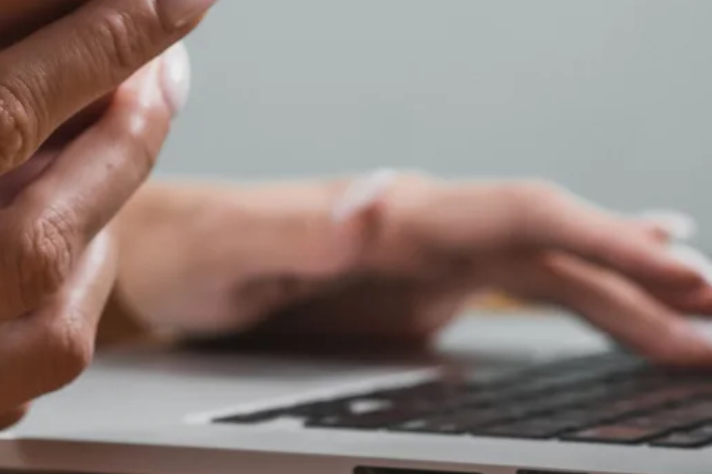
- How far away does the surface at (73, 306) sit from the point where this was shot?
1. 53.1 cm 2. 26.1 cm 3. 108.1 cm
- 1
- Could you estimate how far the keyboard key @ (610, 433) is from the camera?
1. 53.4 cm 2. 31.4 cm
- 1
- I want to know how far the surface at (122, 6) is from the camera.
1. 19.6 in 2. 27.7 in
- 1
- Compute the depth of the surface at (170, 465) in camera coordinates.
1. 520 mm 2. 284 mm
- 1
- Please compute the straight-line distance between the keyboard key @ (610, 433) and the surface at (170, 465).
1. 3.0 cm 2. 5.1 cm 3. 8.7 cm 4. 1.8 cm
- 3
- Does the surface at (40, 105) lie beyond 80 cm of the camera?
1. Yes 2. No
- 2
